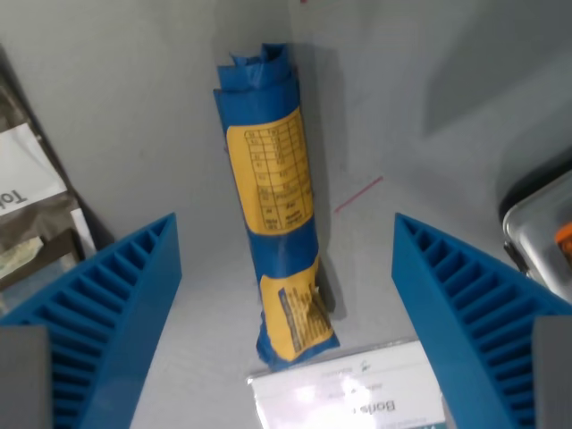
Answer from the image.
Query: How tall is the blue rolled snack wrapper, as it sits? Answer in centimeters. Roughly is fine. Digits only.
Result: 3
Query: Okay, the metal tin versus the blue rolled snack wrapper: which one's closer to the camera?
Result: blue rolled snack wrapper
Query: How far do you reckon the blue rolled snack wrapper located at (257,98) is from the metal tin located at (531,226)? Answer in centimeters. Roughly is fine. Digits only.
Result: 14
